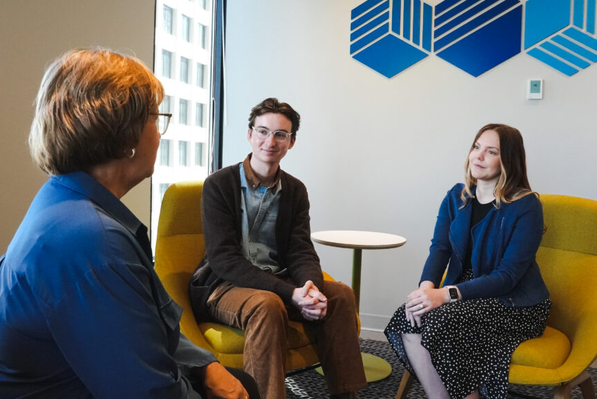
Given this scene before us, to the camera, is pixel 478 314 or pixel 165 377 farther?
pixel 478 314

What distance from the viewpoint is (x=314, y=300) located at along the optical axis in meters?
2.22

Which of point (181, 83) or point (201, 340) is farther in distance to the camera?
point (181, 83)

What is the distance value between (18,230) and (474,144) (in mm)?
1970

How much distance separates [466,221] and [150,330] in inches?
70.6

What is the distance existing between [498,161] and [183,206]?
4.44ft

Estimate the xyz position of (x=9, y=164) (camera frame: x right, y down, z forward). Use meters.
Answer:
(-1.10, -0.13, 2.27)

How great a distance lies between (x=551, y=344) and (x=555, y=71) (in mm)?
1742

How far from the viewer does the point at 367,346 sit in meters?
3.47

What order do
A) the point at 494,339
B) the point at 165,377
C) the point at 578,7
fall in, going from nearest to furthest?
1. the point at 165,377
2. the point at 494,339
3. the point at 578,7

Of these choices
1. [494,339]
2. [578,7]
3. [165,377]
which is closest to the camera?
[165,377]

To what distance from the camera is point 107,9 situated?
2.80 metres

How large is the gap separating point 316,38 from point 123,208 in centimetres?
289

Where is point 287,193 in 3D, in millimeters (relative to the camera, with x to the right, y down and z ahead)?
(-45, -25, 2544)

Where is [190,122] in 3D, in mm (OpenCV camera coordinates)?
(-690, -497, 3812)

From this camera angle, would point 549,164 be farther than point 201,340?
Yes

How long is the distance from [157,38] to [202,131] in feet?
2.56

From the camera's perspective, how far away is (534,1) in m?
3.33

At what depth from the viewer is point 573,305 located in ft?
8.06

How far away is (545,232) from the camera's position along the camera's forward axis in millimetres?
2673

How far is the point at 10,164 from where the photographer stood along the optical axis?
2274mm

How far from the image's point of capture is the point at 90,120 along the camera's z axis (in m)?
1.03

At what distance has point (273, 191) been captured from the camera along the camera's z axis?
2.52 metres
